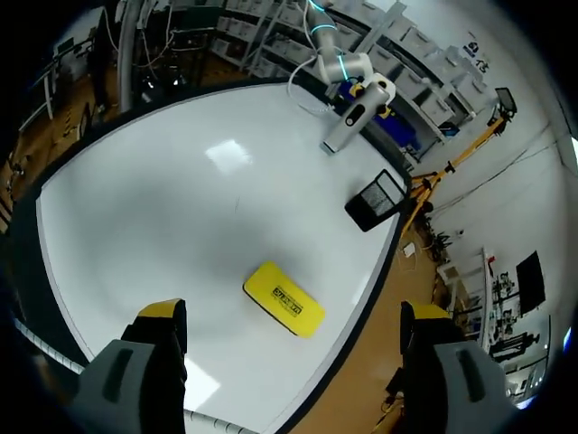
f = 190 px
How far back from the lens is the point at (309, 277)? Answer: The depth of the point at (309, 277) is 28.1 cm.
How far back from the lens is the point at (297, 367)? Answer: The depth of the point at (297, 367) is 20.7 cm.
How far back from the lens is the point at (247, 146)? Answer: The depth of the point at (247, 146) is 34.7 cm.
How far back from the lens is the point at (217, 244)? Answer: The depth of the point at (217, 244) is 24.4 cm.
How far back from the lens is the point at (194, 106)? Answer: The depth of the point at (194, 106) is 34.2 cm.
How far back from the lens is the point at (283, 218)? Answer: The depth of the point at (283, 218) is 30.8 cm.
